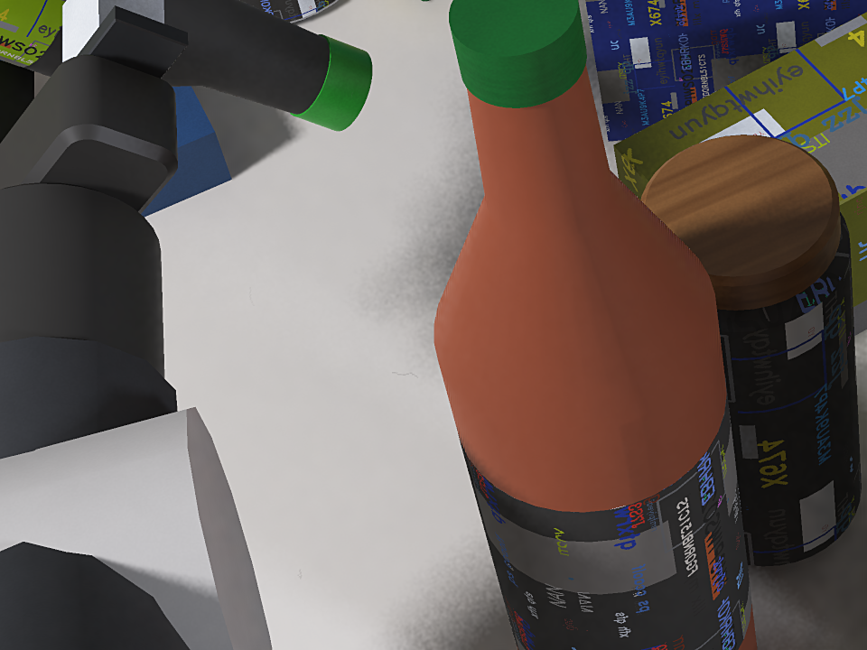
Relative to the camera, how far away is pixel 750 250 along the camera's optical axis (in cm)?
66.9

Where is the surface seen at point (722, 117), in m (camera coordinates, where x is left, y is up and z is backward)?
(-0.100, 0.072, -0.808)

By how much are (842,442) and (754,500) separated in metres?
0.033

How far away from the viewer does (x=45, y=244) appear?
0.657 m

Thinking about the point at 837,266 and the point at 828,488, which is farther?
the point at 828,488

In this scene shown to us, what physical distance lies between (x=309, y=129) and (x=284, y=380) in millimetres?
127

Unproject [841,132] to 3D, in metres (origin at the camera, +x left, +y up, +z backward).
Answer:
(-0.139, 0.066, -0.795)

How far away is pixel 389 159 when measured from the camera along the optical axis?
3.041 feet

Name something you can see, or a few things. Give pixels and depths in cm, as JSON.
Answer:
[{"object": "jar", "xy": [776, 330], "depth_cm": 67.8}]

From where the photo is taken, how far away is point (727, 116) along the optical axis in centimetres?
80.8

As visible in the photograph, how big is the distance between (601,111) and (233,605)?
0.379 metres

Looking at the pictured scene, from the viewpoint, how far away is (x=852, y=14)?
856mm

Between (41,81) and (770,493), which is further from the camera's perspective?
(41,81)

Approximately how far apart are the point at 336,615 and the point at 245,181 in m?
0.211

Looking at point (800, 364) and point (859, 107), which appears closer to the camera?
point (800, 364)

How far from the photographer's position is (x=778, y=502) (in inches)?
29.37

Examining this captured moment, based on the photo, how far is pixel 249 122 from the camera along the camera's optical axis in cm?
95.3

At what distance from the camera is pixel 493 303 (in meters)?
0.590
